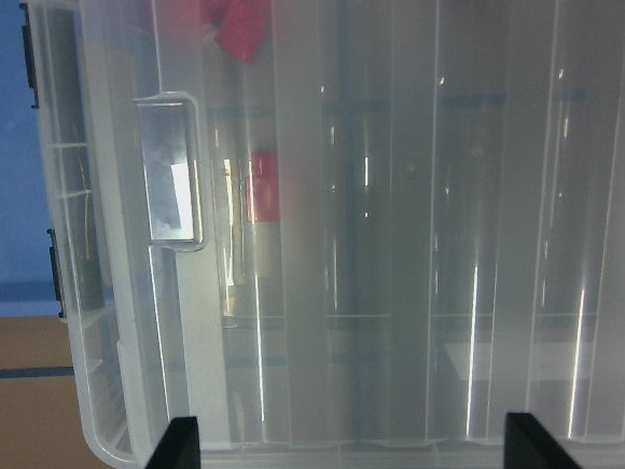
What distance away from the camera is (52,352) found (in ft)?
1.573

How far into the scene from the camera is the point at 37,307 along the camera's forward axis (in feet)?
1.461

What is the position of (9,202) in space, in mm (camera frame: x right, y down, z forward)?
(-272, -29, 447)

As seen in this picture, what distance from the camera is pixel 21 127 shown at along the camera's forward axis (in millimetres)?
433

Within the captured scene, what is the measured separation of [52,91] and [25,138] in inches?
8.15

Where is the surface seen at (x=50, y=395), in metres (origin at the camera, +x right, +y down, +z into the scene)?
(-0.260, 0.159, 0.490)

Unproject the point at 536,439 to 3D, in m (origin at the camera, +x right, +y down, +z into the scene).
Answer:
(0.057, 0.052, 0.126)

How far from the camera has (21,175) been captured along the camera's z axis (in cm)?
44.2

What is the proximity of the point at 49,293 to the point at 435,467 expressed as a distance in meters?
0.361

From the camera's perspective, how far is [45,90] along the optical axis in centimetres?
26.2

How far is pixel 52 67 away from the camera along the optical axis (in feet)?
0.858

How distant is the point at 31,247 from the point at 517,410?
42.1 centimetres

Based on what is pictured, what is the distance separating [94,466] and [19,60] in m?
0.395

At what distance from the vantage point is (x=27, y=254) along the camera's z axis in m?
0.457

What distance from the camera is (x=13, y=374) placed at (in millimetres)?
485

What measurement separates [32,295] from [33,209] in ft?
0.256

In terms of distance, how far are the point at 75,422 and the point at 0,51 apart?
0.352m

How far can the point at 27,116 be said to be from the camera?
43.2 centimetres
